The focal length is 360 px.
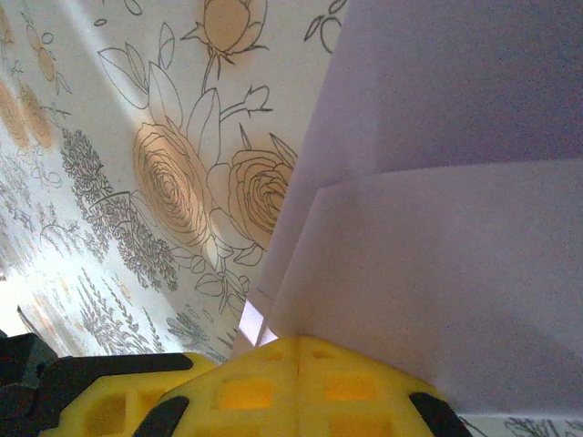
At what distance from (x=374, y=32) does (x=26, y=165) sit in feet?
0.742

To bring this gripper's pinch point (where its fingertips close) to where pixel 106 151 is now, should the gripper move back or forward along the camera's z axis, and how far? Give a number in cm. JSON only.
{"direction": "forward", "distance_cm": 3.4}

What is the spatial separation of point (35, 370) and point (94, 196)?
0.070 meters

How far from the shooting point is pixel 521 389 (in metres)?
0.055

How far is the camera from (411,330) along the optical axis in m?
0.064

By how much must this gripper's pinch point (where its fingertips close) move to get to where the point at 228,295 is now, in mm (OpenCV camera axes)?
(-21, -12, 16)

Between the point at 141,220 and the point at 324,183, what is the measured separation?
0.290ft

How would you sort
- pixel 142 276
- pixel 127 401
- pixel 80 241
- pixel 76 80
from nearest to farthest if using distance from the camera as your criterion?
pixel 127 401 → pixel 76 80 → pixel 142 276 → pixel 80 241

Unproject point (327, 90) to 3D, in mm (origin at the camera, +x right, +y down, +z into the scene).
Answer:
(6, -22, 61)

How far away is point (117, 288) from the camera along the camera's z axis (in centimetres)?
18.0

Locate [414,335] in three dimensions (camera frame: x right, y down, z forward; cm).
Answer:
(2.2, 2.1, 6.4)

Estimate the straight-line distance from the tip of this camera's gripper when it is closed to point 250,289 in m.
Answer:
0.022

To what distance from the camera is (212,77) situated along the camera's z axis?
7.8 cm

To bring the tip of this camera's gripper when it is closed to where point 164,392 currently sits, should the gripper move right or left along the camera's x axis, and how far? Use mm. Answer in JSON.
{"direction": "left", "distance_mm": 39}

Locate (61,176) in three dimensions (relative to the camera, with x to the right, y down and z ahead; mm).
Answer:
(-113, -20, 171)

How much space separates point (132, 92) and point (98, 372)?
0.265 ft

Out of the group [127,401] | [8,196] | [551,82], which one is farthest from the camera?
[8,196]

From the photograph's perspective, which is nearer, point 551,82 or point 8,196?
point 551,82

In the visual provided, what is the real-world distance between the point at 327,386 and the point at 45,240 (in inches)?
10.12

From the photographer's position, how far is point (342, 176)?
0.064 metres

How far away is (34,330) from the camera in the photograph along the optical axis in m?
0.522

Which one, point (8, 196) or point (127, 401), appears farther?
point (8, 196)

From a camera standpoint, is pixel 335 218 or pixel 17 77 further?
pixel 17 77

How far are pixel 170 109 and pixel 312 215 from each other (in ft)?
0.163

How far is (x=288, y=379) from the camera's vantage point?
0.223 feet

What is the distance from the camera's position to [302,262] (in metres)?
0.078

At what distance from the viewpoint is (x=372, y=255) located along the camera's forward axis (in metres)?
0.065
